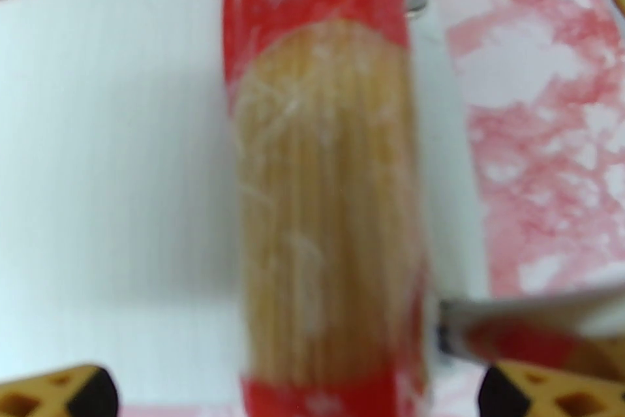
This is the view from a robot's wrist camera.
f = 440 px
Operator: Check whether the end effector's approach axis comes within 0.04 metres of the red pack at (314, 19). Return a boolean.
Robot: false
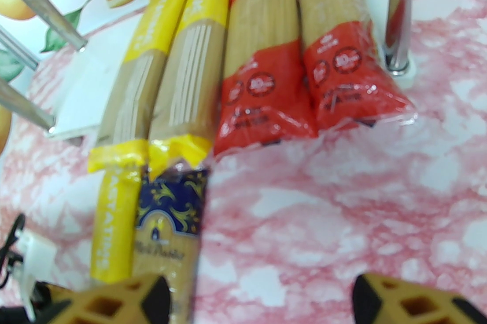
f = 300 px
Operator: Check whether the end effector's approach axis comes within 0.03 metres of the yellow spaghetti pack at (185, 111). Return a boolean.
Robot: false
